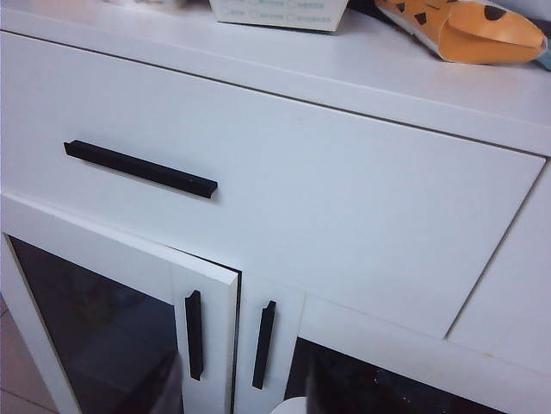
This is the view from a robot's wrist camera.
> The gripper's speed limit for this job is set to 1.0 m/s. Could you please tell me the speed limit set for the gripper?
1.0 m/s
> Is distance camera to the orange spotted packet @ [465, 31] smaller than 0.19 meters? True or false?
false
> how far away is the white box @ [275, 13] from the camera in this shot
approximately 0.336 meters
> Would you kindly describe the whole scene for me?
A white cabinet with a drawer and doors fills most of the view, fitted with dark bar handles. The lower doors have dark panels with white frames, and one of them stands slightly out from its neighbour. A few items sit on the countertop, and blurry dark shapes appear at the bottom edge.
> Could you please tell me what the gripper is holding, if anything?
Nothing that can be clearly seen
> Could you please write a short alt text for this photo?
White cabinet with black handles
